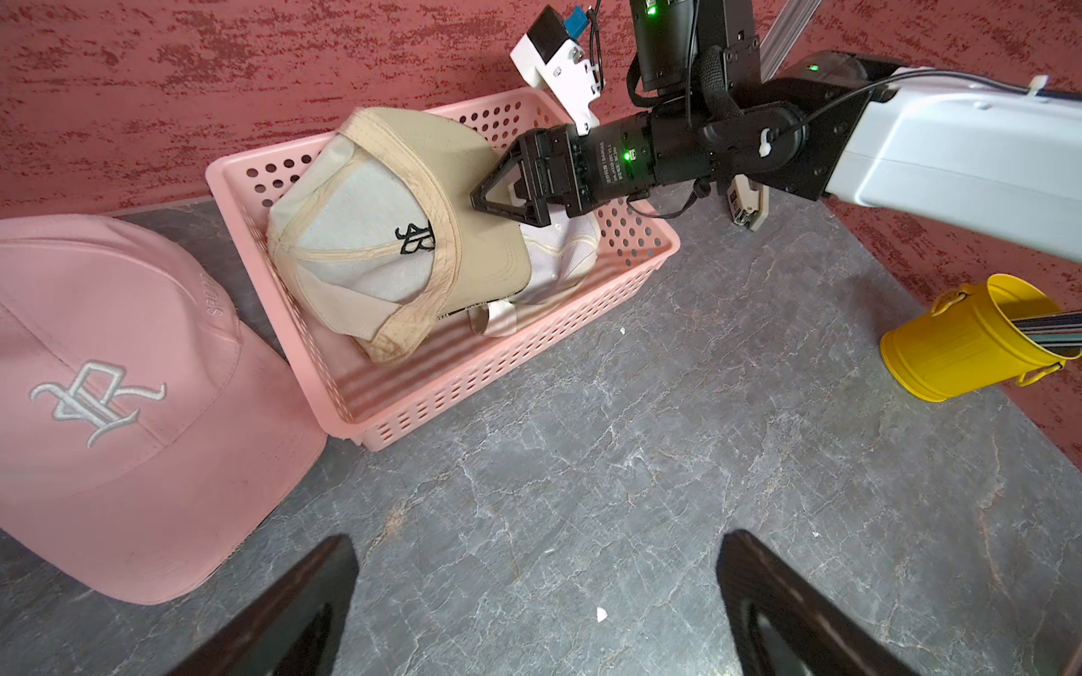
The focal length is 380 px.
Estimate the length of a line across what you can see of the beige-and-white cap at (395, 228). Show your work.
Actual size ≈ 17.2 cm
Edge pixels: (339, 130), (445, 314)
Size in pixels = sqrt((445 - 339)^2 + (314 - 130)^2) = 212 px
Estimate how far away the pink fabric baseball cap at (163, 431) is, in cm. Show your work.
Actual size ≈ 24.1 cm
Edge pixels: (163, 238), (163, 601)
Size in pixels = 601 - 238 = 363 px
Distance from the camera = focal length * actual size / size in pixels = 380 * 24.1 / 363 = 25.2 cm
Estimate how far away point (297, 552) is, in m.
0.268
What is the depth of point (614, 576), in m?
0.300
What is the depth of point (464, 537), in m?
0.292
